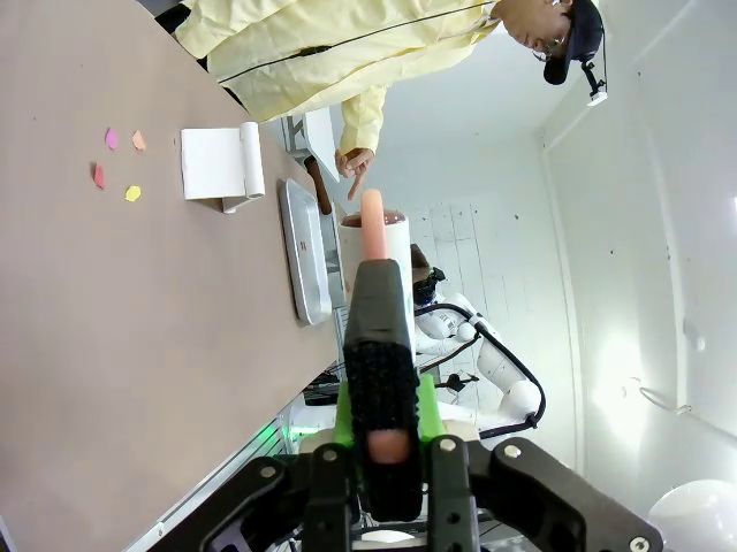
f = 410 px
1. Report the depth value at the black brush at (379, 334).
11.1 cm.
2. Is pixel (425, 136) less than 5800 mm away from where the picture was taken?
Yes.
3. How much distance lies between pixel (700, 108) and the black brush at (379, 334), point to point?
229.5 cm.
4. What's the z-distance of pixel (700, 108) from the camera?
145.1 cm.
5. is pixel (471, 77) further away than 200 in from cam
No.
